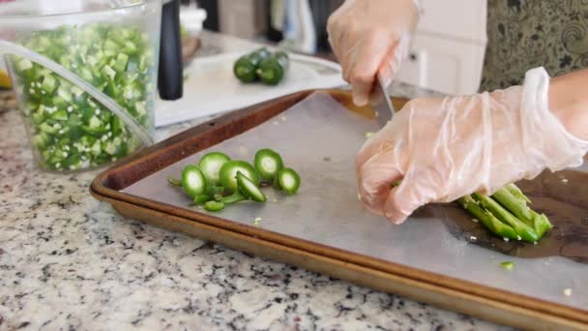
Prompt: In this picture, how far from the camera is the kitchen knife at (382, 105)?
Response: Maybe 0.867 metres.

Prompt: What's the z-distance of the white cutting board at (234, 93) from the camera?
Response: Somewhere near 1.091 metres.

